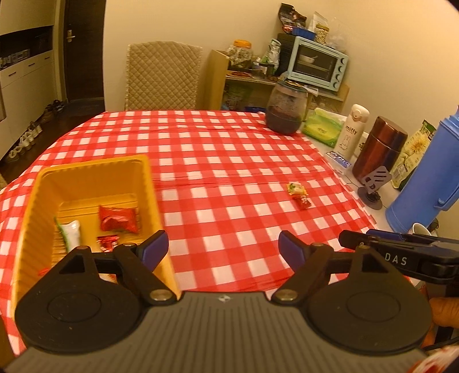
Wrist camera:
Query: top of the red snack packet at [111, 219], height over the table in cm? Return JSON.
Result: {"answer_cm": 3.3}
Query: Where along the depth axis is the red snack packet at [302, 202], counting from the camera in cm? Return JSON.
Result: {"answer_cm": 42.2}
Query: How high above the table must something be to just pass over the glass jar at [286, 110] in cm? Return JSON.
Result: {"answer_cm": 16.0}
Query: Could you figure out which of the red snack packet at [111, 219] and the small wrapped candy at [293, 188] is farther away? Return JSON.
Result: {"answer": "small wrapped candy"}
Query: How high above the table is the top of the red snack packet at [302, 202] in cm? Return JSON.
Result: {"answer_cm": 1.5}
